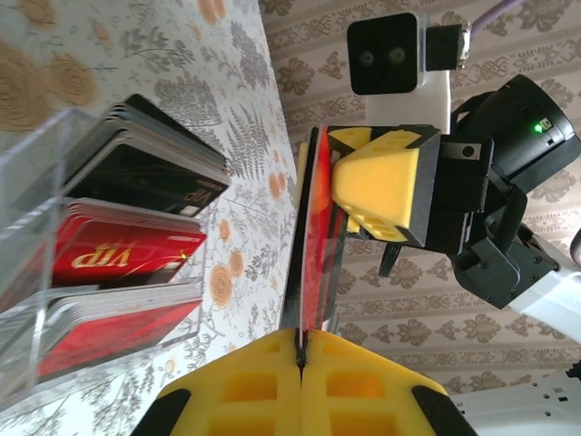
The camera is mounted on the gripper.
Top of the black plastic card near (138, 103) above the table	3.1 in.
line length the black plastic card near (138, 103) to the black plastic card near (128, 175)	1.2 in.
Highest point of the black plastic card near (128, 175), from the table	3.0 in.
